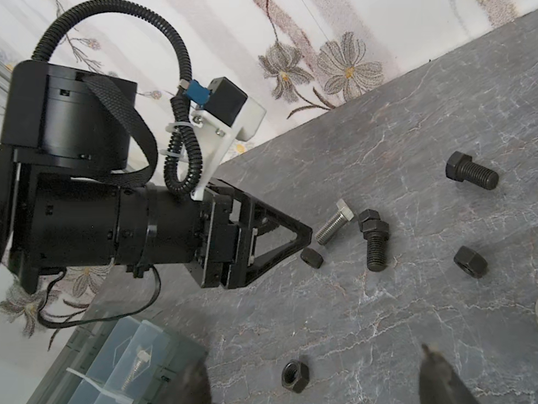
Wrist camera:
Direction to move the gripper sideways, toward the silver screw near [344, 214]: right.
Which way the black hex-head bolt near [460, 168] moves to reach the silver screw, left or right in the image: left.
